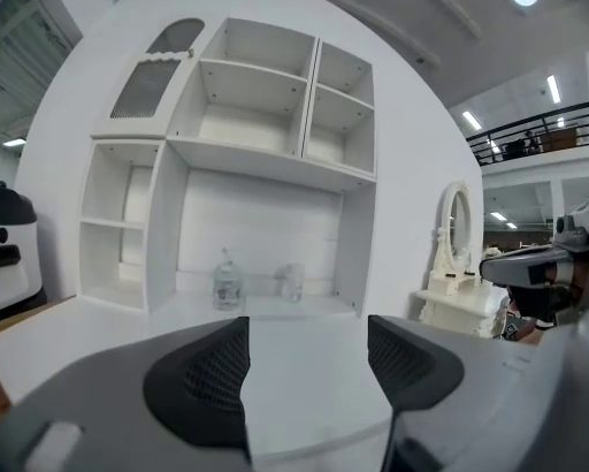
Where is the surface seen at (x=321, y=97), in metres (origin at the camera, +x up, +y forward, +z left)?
(0.525, 0.547, -0.094)

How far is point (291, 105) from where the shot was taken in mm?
618

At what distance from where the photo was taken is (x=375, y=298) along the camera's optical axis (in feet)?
2.85

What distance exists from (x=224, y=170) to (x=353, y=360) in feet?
2.51

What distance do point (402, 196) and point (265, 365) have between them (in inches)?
41.12

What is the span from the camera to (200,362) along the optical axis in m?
0.05

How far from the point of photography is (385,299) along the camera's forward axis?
891 millimetres

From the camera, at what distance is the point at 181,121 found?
1.443 feet

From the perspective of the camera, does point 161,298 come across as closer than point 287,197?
Yes

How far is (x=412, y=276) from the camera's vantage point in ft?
3.13

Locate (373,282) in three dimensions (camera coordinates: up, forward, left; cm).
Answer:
(-25.3, 85.8, -42.2)

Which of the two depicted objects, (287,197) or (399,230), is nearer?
(287,197)

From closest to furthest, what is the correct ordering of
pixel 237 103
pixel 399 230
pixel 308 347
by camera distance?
pixel 308 347
pixel 237 103
pixel 399 230

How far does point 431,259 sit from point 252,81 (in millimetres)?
1439

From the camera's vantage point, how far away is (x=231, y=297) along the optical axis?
53.5 centimetres

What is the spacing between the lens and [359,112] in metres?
0.59

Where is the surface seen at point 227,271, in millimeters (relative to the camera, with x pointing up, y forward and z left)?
(-111, 530, 214)

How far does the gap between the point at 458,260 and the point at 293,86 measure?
5.443ft

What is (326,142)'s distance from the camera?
76.2 centimetres

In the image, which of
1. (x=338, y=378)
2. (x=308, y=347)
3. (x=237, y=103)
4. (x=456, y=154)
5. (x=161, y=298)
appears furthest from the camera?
(x=456, y=154)

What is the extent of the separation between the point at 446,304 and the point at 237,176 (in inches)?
48.92

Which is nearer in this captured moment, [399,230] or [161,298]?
[161,298]
